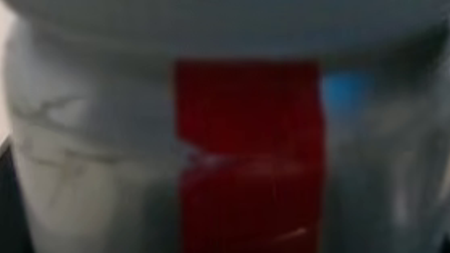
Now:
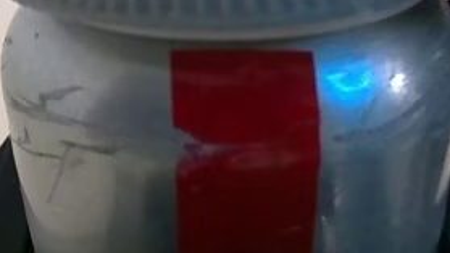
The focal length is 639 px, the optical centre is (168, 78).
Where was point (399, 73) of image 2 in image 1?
moved
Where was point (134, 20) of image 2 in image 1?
moved
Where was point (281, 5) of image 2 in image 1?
moved
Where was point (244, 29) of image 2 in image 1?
moved
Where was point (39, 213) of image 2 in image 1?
on the gripper
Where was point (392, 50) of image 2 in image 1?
moved
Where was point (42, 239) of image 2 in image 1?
on the gripper
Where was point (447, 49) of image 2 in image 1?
on the gripper
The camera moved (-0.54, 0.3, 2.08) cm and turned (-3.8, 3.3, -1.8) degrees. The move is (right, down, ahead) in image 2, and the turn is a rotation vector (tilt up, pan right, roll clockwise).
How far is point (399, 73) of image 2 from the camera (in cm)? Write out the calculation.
In image 1: it moved, so can't triangulate
Estimated depth ≈ 6.7 cm
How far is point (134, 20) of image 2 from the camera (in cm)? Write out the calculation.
In image 1: it moved, so can't triangulate
Estimated depth ≈ 6.3 cm
